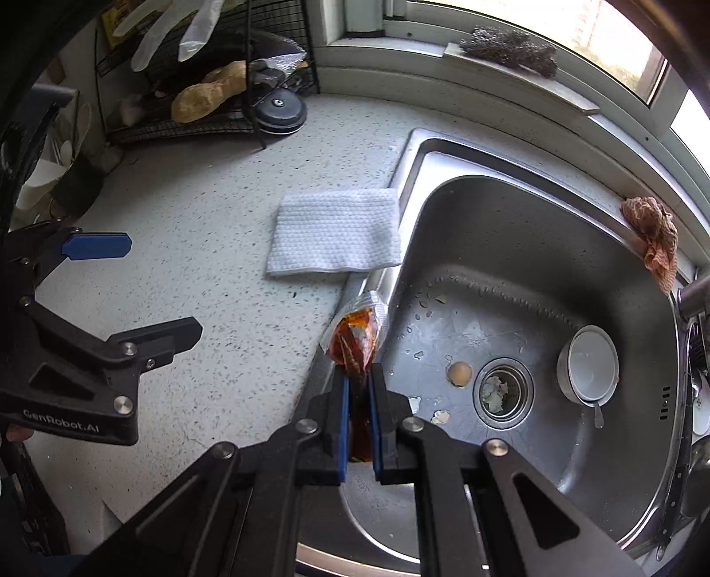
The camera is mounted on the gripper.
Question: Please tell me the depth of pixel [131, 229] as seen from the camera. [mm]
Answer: 228 mm

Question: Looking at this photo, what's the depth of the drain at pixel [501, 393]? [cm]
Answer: 34.8 cm

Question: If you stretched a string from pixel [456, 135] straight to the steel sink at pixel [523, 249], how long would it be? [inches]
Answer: 6.7 in

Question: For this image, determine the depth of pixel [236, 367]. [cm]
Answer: 16.9 cm

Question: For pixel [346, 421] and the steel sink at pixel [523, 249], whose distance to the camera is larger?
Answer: The steel sink at pixel [523, 249]

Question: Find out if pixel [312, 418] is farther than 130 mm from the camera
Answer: No

